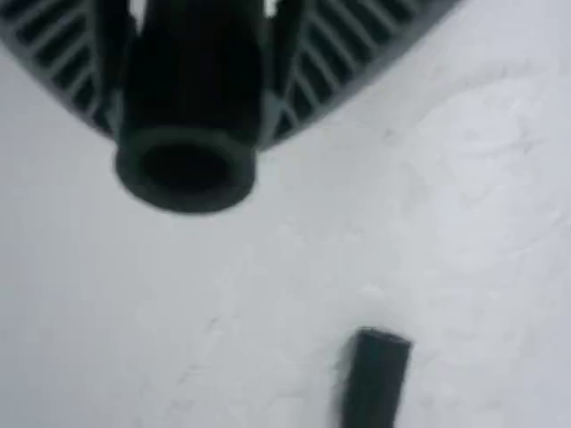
Order pixel 568,311 and pixel 121,280 by distance to the camera: which is closest?
pixel 568,311
Need depth of pixel 187,291 from the camera. Give it in centimetres.
27.5
Looking at this photo, what's the depth of pixel 45,404, in centimetres?
28.5
Please verify whether the lens is less than 10 cm from pixel 222,279. Return a boolean.
False
Please tell me the depth of pixel 50,292 as seen from the camera. Give it in centimetres.
29.0
